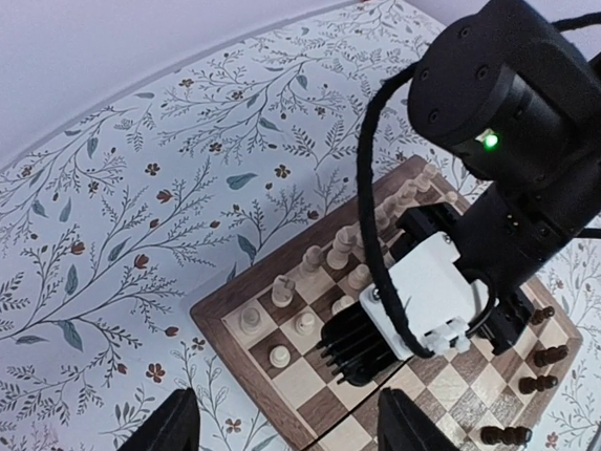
is the camera less than 790 millimeters away from point [319, 135] Answer: yes
Checking: how far is the floral-patterned table at [91, 241] from my camera right now? Answer: 317 millimeters
Work out how far the floral-patterned table at [91, 241] is from point [377, 296]. Answer: 294 millimeters
Give me the depth of point [307, 448]. Answer: 233 millimeters
When you look at this picture and think about how far things are from the camera, which would you say is nearer, point [503, 275] or point [167, 181]? Answer: point [503, 275]
For the log: distance between point [167, 181] and point [11, 0]? Answer: 280 millimeters
Is the gap between the camera and point [425, 0] smaller than 500 millimeters? Answer: no
I'm trying to tell which is farther from the camera, point [11, 0] or point [377, 296]. Answer: point [11, 0]
